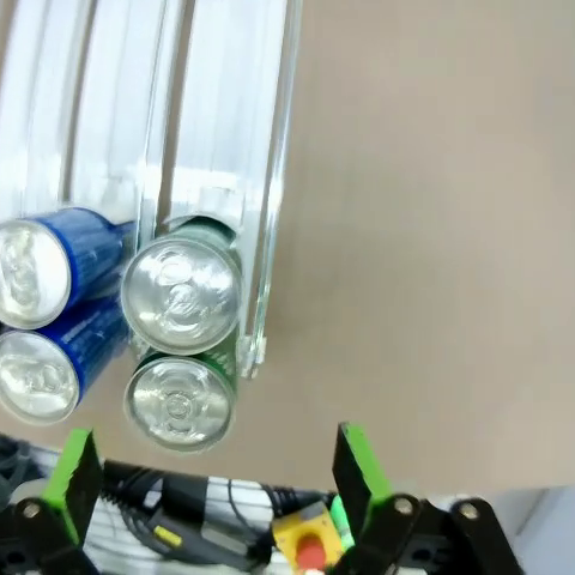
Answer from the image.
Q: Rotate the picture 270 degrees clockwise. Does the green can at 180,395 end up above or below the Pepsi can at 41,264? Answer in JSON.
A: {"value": "above"}
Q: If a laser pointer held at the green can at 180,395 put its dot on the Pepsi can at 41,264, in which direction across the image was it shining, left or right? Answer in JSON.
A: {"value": "left"}
